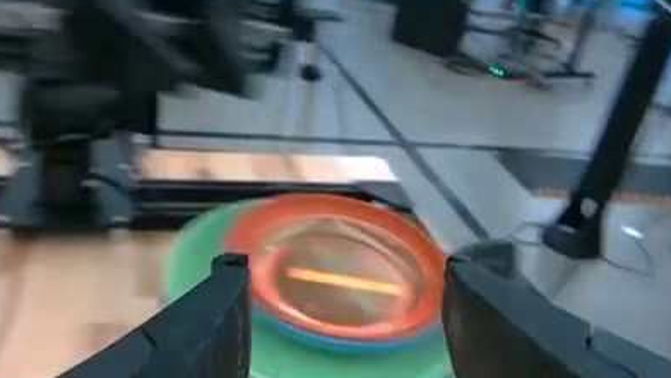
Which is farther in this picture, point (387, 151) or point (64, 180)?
point (387, 151)

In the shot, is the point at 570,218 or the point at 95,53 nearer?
the point at 95,53

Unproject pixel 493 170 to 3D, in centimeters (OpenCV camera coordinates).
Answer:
(81.2, -9.8, 292.3)

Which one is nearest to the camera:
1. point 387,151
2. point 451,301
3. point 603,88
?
point 451,301

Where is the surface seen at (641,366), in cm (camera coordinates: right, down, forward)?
(3.6, 2.1, 6.8)

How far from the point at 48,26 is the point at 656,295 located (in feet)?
7.81

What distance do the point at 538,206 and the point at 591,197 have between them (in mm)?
372

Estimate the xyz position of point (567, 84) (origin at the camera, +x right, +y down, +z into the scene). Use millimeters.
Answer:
(1859, -841, 4568)

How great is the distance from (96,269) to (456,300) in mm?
458

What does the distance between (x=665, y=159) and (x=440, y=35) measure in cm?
198.3

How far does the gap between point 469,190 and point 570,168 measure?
0.80 metres

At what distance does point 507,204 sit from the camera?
2.60 metres

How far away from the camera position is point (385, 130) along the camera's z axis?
314.6 cm

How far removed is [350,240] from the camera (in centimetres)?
51.7

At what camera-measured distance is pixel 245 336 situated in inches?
3.75

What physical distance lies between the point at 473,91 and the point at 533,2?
1.20 m

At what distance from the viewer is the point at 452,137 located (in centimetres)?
320.9

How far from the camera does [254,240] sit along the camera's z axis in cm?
47.8

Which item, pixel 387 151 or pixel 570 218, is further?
pixel 387 151

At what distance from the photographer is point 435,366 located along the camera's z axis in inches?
15.75

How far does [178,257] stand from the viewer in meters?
0.45

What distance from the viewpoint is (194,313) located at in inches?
3.06

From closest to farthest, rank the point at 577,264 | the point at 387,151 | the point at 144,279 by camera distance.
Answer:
the point at 144,279, the point at 577,264, the point at 387,151
